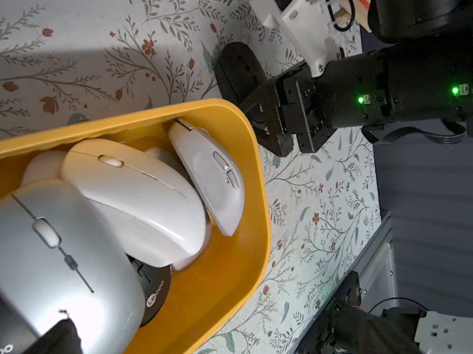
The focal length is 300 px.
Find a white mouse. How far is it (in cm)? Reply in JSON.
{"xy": [148, 203], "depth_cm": 18.3}
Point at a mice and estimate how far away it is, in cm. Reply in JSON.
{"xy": [50, 258], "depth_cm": 14.5}
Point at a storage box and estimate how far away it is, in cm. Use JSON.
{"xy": [212, 280], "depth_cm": 27.5}
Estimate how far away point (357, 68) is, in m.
0.227
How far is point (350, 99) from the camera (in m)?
0.235
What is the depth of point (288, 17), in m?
0.245
